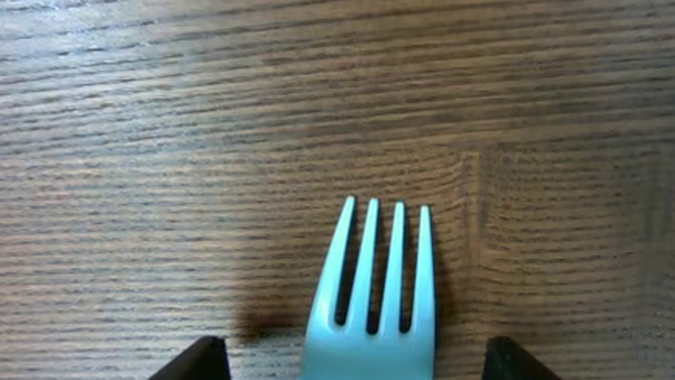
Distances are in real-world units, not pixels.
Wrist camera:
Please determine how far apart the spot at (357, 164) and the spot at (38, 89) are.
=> 0.063 metres
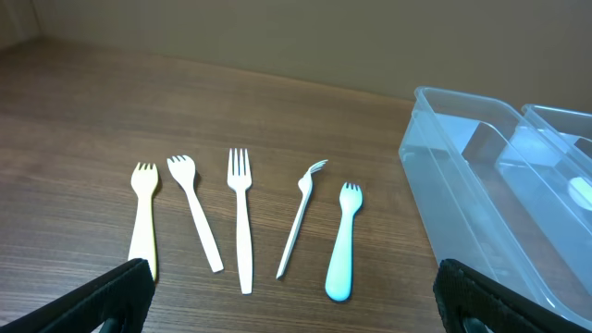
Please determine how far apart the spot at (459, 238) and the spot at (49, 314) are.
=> 0.283 metres
